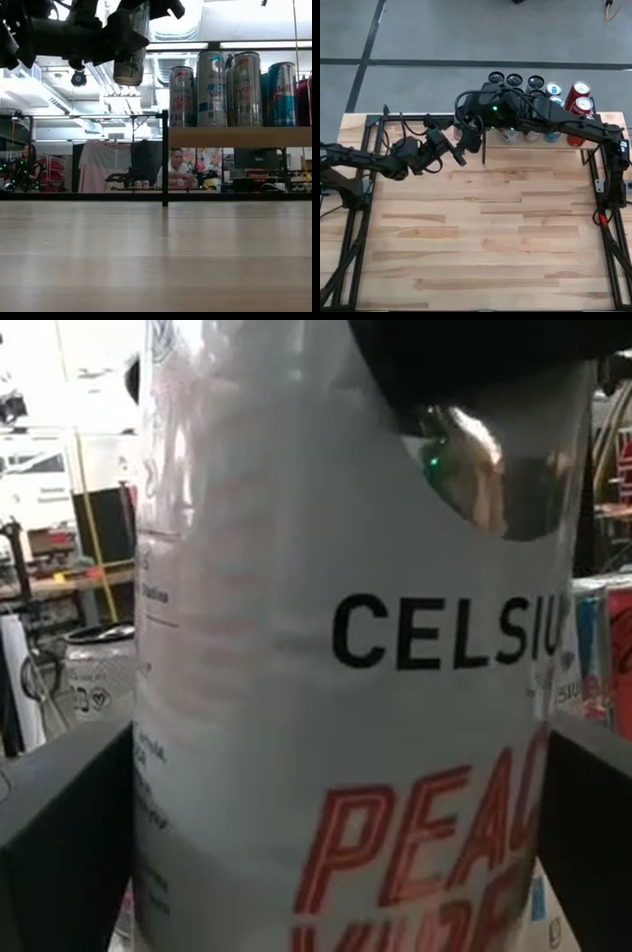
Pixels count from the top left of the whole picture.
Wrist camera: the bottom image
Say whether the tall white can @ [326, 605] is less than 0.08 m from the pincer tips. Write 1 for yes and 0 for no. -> 1
